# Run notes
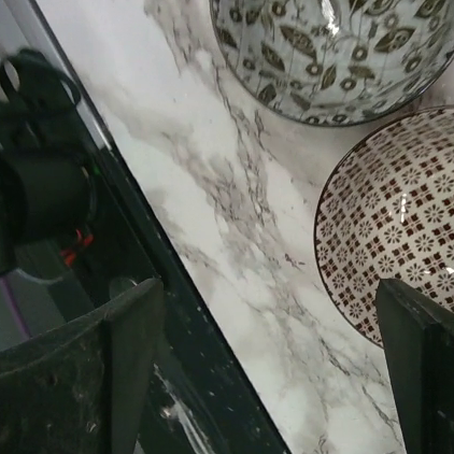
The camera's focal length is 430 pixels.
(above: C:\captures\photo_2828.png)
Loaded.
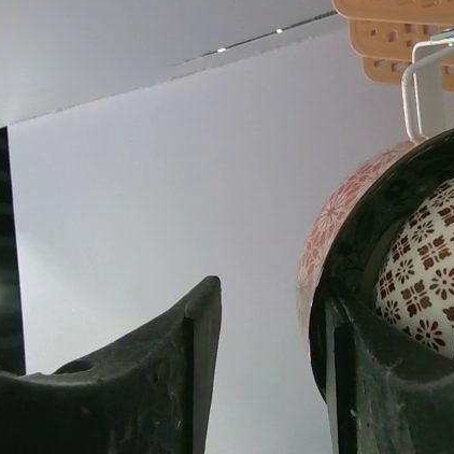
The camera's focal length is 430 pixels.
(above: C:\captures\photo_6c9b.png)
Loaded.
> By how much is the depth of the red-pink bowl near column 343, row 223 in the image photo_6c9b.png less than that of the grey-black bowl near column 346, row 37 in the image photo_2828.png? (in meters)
0.092 m
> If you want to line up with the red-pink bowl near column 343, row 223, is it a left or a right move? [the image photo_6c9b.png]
right
